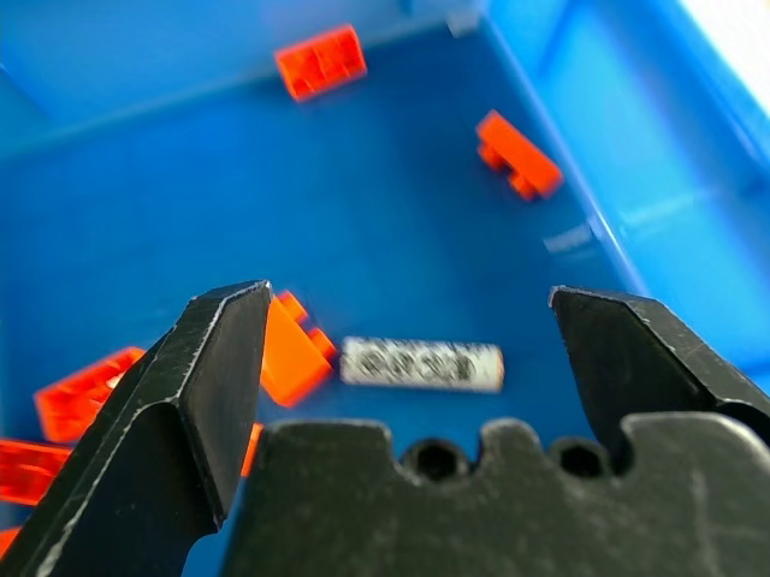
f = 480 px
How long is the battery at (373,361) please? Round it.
5 cm
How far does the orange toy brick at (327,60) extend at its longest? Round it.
3 cm
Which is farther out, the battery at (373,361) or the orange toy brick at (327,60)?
the orange toy brick
